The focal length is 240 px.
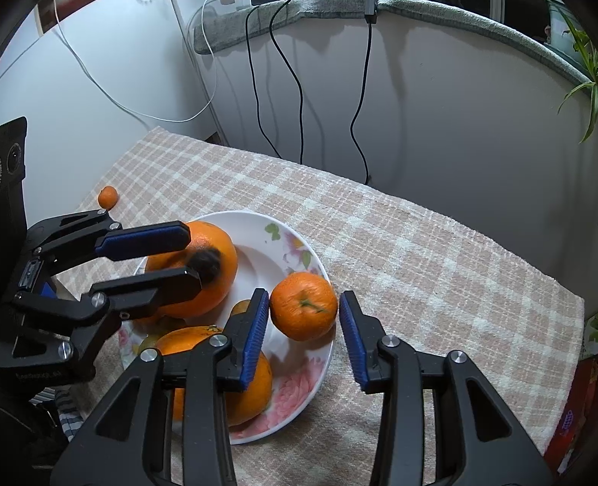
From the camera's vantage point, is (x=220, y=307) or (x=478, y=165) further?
(x=478, y=165)

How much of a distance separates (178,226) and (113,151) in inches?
18.28

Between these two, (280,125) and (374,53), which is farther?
(280,125)

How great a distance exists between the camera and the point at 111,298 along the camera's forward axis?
76 millimetres

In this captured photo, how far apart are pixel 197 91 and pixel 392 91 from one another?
48.5 centimetres

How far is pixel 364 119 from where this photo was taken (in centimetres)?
34.5

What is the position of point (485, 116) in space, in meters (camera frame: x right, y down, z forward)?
(0.253, -0.169, 0.206)

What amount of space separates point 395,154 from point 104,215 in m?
0.411

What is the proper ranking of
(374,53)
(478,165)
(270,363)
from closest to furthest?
(270,363), (374,53), (478,165)

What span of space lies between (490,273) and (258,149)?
0.580 m

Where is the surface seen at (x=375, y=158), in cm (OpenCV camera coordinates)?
(14.1, -15.6, 39.8)

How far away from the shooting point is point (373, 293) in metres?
0.170

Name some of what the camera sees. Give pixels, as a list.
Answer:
- plate [319,259]

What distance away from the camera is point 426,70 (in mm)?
213

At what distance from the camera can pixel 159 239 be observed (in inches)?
4.60

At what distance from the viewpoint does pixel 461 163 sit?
0.953 ft

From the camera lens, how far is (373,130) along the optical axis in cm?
35.3

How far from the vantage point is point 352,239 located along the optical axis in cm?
19.9
